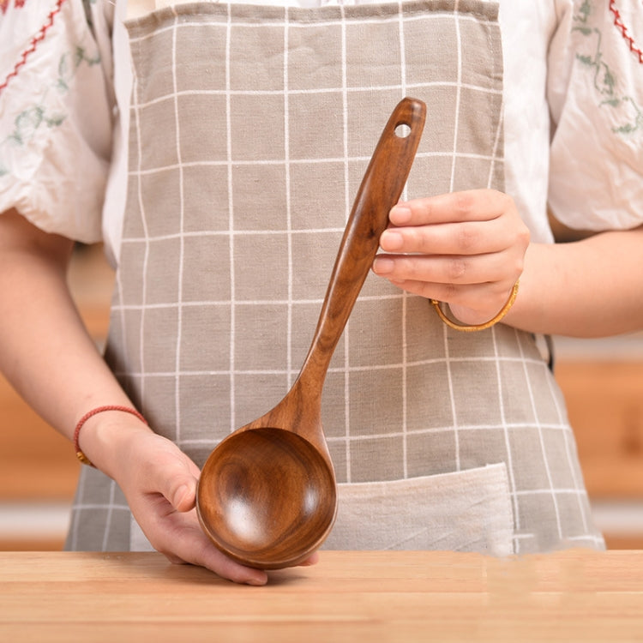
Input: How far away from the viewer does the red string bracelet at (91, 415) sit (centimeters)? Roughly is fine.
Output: The red string bracelet at (91, 415) sits about 79 centimeters away.
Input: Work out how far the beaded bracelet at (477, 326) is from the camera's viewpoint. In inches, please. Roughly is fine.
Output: 30 inches, roughly.
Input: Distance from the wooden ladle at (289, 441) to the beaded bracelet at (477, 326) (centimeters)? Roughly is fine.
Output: Approximately 15 centimeters.
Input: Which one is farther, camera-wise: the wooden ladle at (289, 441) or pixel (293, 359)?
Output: I'd go with pixel (293, 359).
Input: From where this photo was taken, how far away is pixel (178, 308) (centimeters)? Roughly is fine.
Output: It's 82 centimeters away.
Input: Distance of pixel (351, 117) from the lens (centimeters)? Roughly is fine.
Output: 80 centimeters.
